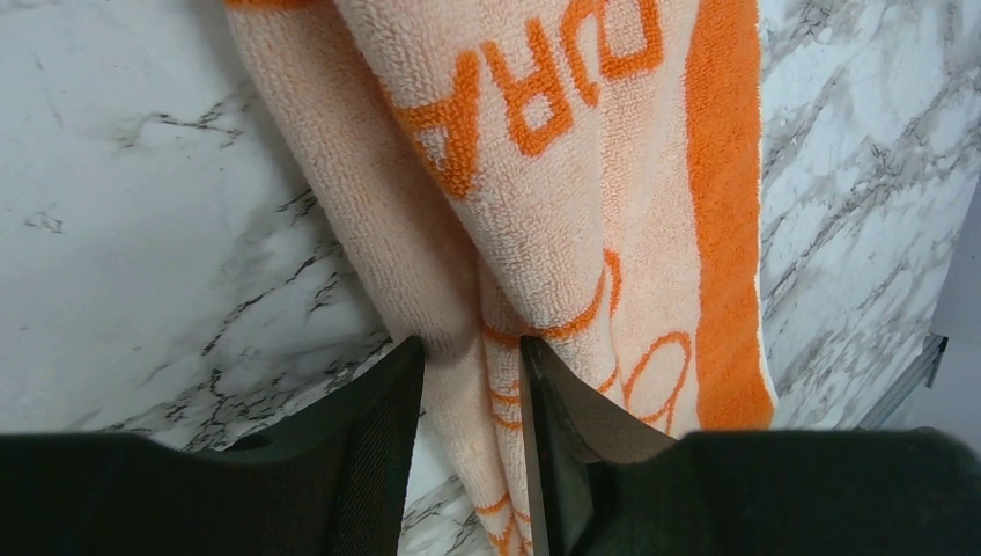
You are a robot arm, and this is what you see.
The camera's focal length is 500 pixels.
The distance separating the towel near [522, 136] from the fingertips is 0.065 m.
